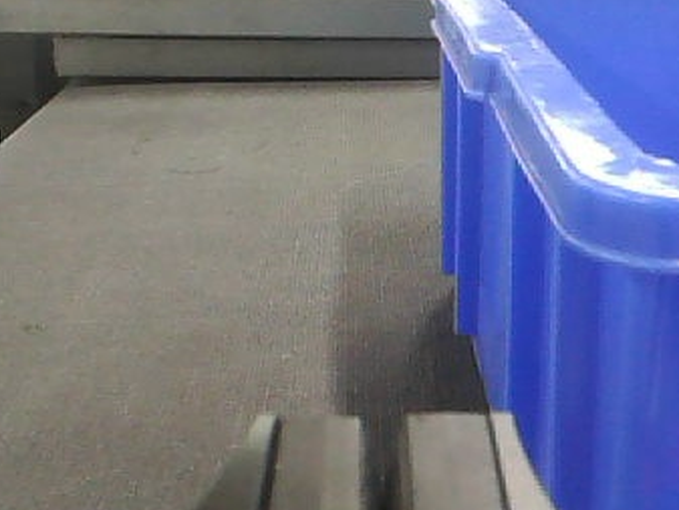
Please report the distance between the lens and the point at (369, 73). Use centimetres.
Looks like 100.2 centimetres.
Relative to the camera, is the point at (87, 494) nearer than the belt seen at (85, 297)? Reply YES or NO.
YES
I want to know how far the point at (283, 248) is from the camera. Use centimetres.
The point at (283, 248) sits about 60.9 centimetres away.
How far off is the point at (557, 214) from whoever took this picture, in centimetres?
19.9 centimetres, roughly.
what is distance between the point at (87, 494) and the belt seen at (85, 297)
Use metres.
roughly 0.185 metres
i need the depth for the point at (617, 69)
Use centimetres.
Depth: 50.9 centimetres.
